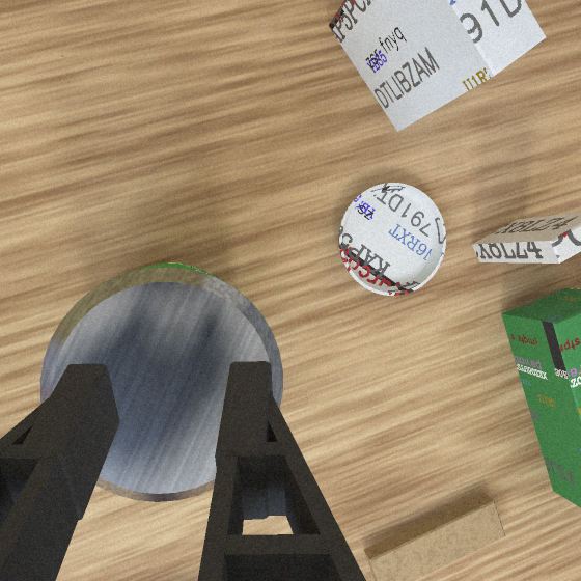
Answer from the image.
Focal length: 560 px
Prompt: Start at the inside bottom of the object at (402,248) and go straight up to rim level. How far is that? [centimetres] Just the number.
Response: 0.7

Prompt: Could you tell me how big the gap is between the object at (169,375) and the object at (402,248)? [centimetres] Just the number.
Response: 5.6

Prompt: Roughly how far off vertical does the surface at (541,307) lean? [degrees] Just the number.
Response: 0

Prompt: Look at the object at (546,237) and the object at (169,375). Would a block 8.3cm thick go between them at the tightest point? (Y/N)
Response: Y

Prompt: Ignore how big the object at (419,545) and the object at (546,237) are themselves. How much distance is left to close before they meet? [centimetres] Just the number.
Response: 12.6

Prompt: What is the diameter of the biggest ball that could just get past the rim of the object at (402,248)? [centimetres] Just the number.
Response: 5.3

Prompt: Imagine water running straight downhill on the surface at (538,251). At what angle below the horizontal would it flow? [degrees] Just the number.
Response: 90

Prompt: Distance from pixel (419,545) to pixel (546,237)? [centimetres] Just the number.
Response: 16.7

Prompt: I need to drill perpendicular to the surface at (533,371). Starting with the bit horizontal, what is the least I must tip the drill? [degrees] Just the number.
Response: 0

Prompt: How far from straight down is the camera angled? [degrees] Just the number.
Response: 11

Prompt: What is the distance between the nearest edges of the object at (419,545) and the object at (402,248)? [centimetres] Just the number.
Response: 12.0

